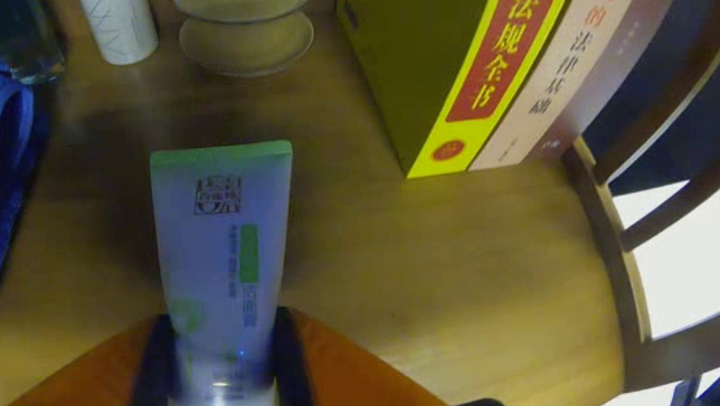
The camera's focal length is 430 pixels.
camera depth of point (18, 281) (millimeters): 167
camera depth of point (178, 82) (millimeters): 251
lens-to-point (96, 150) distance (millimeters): 216
